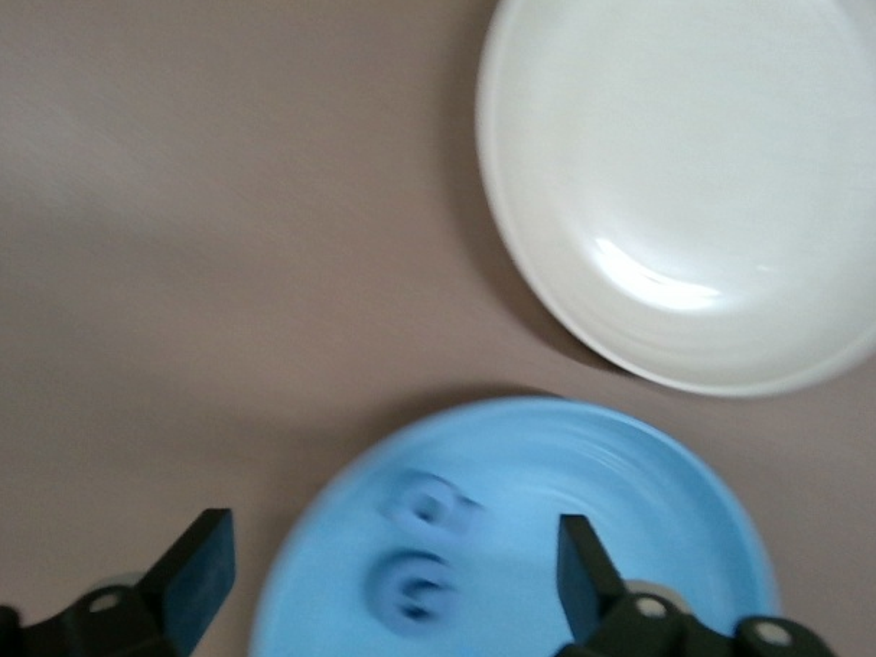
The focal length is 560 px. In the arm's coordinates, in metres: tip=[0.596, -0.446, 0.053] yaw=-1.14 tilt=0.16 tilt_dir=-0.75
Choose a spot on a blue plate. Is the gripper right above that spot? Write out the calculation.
Blue plate: at (458, 500)
Where the gripper would land: (386, 491)
Gap right in the image ≈ 0.027 m
Gap up in the image ≈ -0.006 m
Image right, in the arm's axes = (cos(yaw), sin(yaw)) = (cos(-1.14), sin(-1.14)) = (0.418, -0.909)
Image up, in the arm's axes = (-sin(yaw), cos(yaw)) = (0.909, 0.418)
Move = gap right × image right + gap up × image up = 0.027 × (0.418, -0.909) + (-0.006) × (0.909, 0.418) = (0.006, -0.027) m
New position = tip + move = (0.596, -0.446) + (0.006, -0.027) = (0.602, -0.473) m
Distance to move = √(0.006² + (-0.027)²) = 0.028 m
Lined up (within 0.02 m)? 0.028 ≥ 0.02, so no
